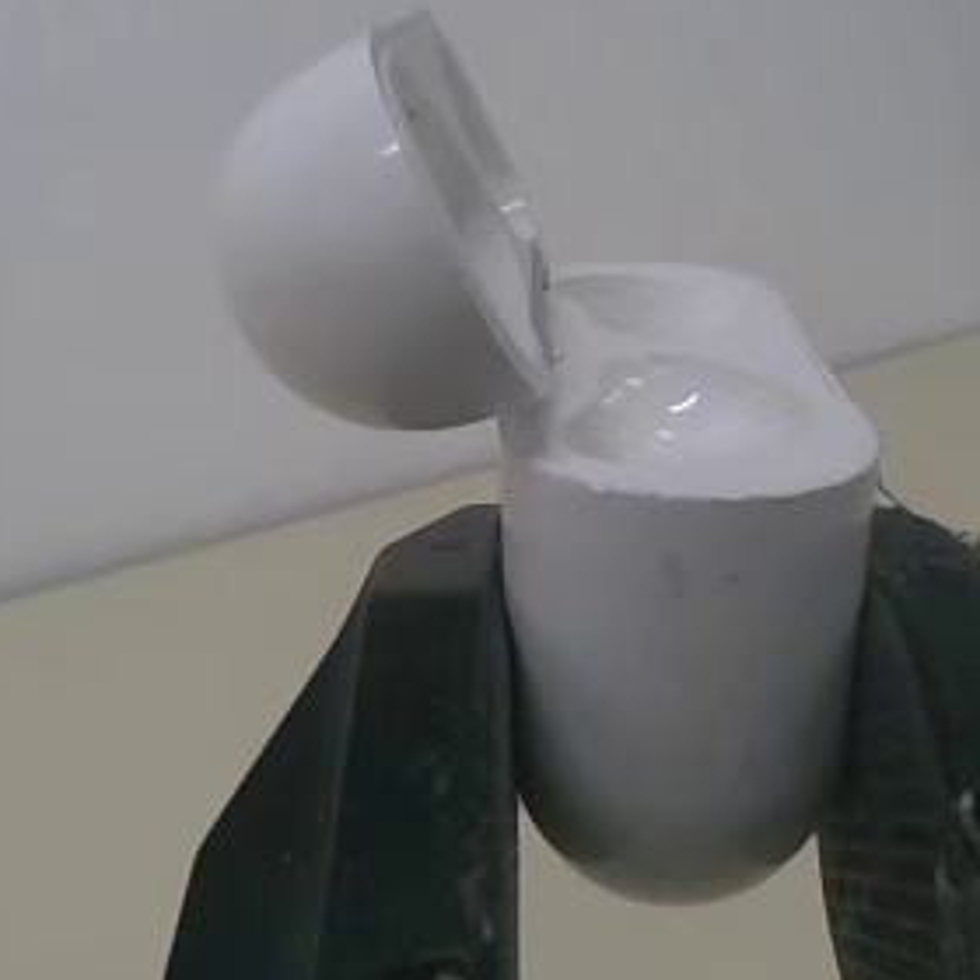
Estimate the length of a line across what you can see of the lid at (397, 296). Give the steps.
True size: about 2.0 cm
Edge pixels: (303, 71), (450, 423)
Size in pixels = sqrt((450 - 303)^2 + (423 - 71)^2) = 381 px
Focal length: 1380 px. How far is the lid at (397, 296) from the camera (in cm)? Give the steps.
Distance = focal length * true size / size in pixels = 1380 * 2.0 / 381 = 7.2 cm
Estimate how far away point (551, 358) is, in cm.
7.8
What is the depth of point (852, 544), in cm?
7.5
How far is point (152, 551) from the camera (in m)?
0.601
